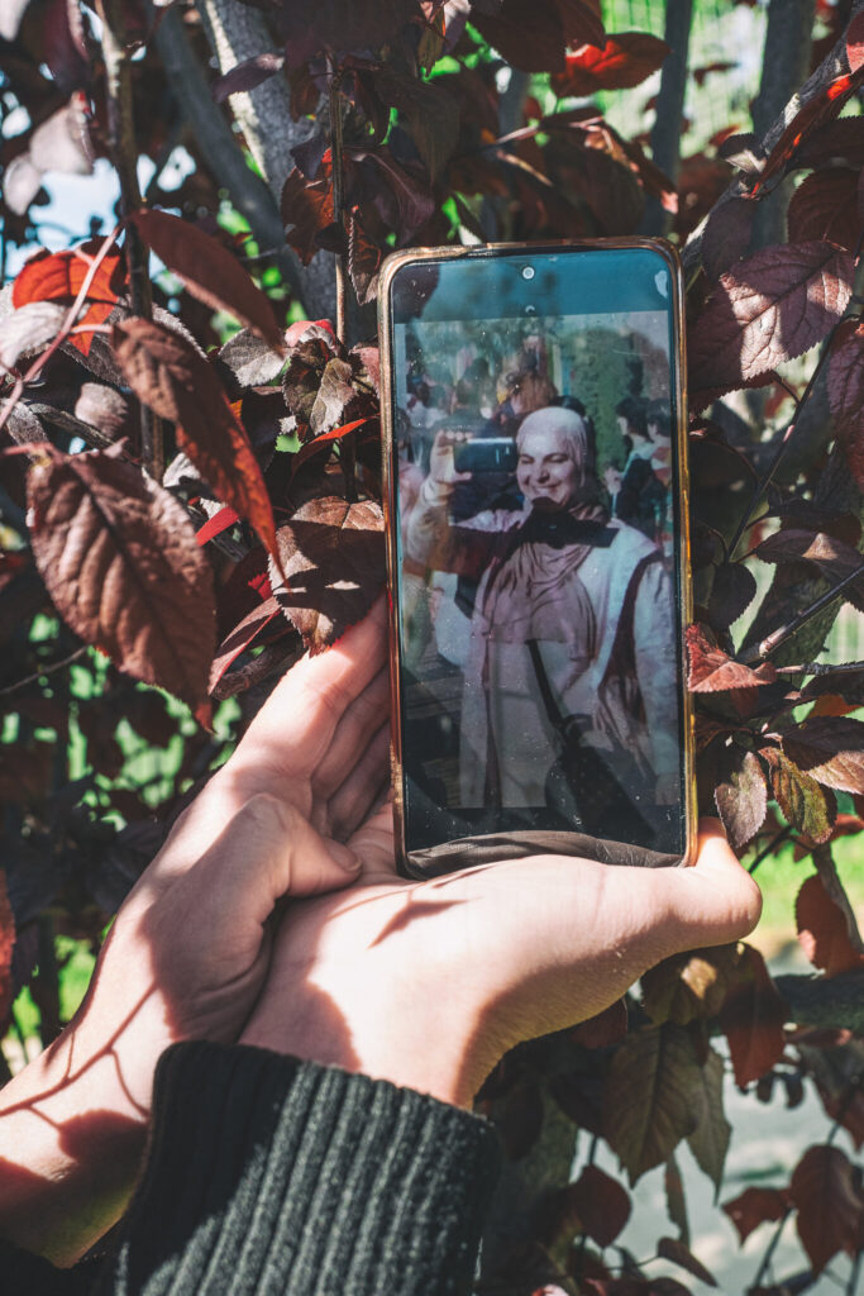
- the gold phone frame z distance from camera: 38 cm.
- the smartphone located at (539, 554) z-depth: 38 cm.
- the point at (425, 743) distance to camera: 39 cm.
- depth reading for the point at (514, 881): 36 cm.
